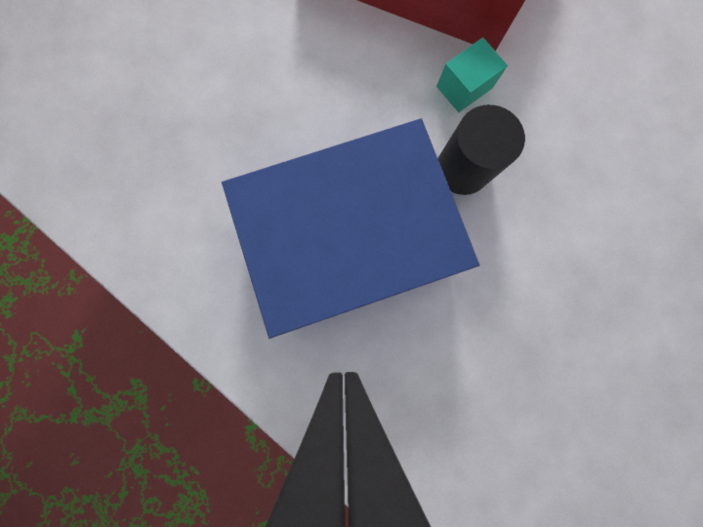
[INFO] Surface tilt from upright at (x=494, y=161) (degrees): 90
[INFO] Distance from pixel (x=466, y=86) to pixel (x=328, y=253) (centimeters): 15.8
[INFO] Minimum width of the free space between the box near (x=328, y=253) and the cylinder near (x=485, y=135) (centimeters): 1.8
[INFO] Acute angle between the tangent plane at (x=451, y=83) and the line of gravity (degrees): 0
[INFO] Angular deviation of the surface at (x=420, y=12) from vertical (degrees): 0
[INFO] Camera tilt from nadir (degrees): 7
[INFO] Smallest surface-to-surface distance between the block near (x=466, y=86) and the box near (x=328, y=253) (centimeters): 5.6
